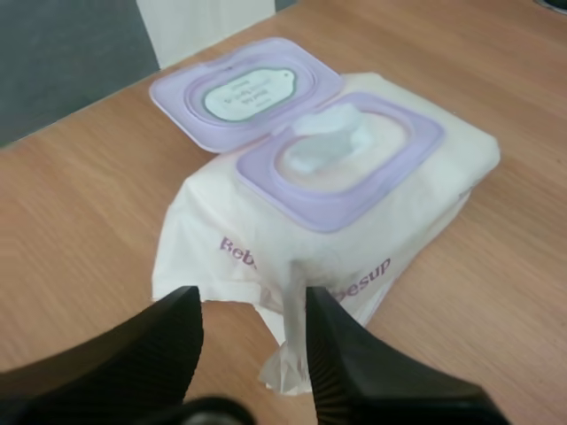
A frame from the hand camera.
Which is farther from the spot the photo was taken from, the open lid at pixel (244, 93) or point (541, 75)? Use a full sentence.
Ranking the open lid at pixel (244, 93) and point (541, 75) by depth, the farther comes out as point (541, 75).
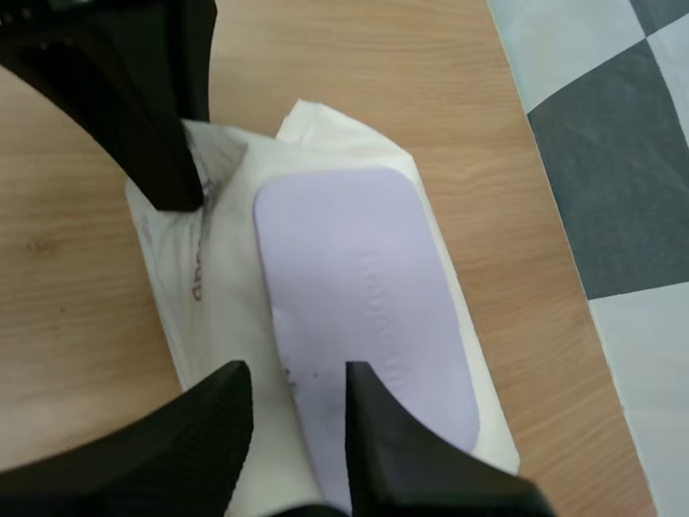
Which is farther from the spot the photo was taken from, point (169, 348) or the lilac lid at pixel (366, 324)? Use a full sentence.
Ranking point (169, 348) and the lilac lid at pixel (366, 324) by depth, the farther comes out as point (169, 348).
